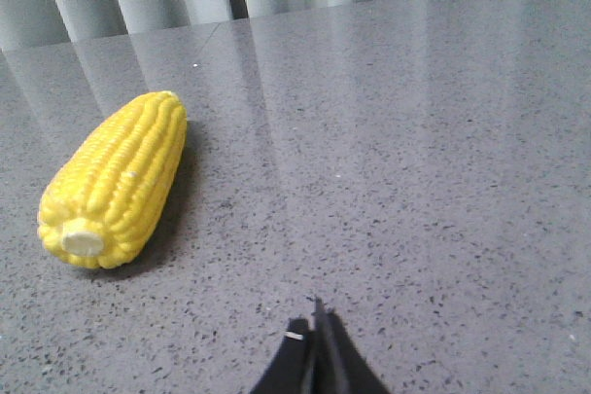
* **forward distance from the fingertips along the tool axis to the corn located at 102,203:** 10.0cm
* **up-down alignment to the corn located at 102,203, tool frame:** up 0.5cm
